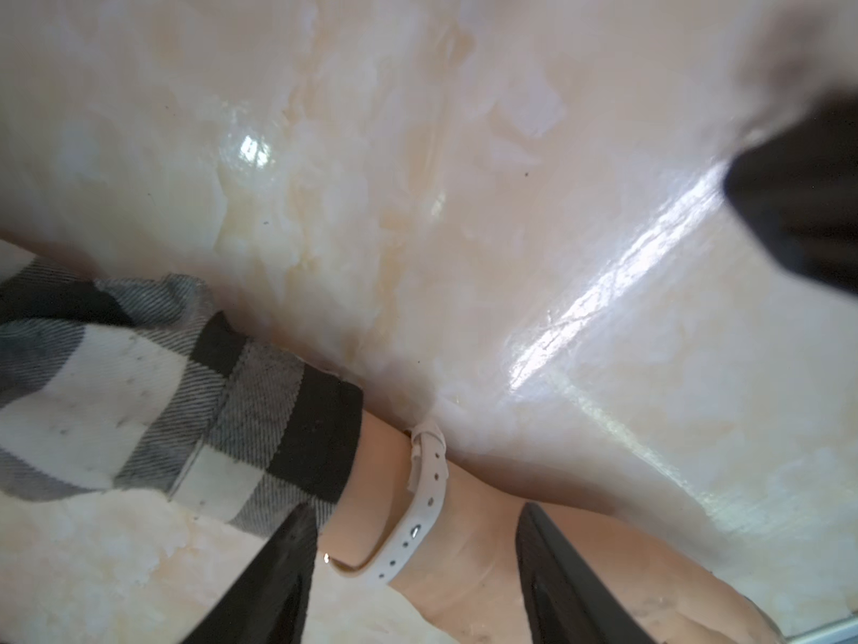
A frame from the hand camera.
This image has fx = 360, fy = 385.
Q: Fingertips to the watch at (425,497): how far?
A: 1 inch
